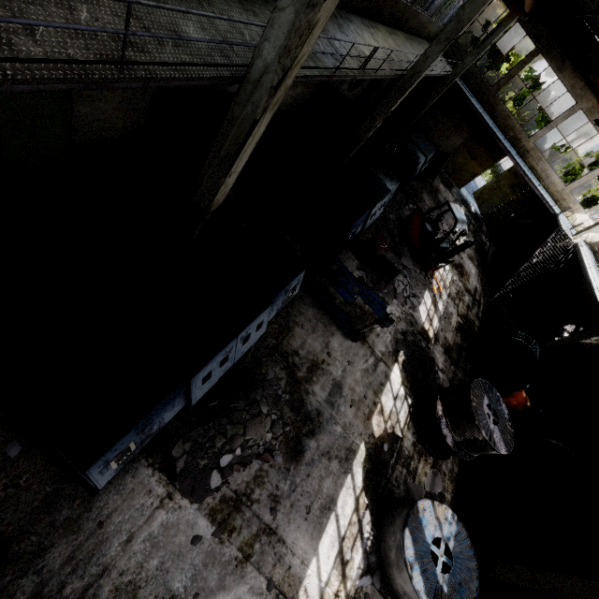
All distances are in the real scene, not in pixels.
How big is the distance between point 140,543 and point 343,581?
13.9 ft

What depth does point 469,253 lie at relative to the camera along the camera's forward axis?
1872 cm

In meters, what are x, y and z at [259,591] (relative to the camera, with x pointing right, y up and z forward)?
(-0.70, -5.16, 5.30)

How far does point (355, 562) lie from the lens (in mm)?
6488

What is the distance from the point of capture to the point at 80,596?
4.12m

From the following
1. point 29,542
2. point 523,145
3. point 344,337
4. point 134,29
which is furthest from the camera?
point 523,145

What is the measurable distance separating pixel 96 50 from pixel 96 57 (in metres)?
0.12

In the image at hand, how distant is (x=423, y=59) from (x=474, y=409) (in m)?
11.3

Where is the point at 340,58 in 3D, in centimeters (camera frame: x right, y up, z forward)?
(99, 588, 731)

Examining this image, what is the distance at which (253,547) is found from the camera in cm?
552

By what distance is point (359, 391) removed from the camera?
340 inches

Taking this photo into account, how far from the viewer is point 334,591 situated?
19.7 ft

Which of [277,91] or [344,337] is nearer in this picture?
[277,91]

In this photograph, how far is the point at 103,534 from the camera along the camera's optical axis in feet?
14.8

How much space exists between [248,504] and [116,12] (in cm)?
769

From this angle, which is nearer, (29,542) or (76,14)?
(76,14)

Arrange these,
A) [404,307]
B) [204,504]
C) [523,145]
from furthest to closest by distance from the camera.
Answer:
[523,145]
[404,307]
[204,504]

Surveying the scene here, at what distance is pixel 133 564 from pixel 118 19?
7306 millimetres

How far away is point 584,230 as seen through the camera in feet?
59.7

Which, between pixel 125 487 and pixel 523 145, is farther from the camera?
pixel 523 145

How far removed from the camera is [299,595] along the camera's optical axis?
221 inches

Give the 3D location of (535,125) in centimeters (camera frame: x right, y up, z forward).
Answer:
(2853, 2096, 3616)

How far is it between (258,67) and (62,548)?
23.9ft
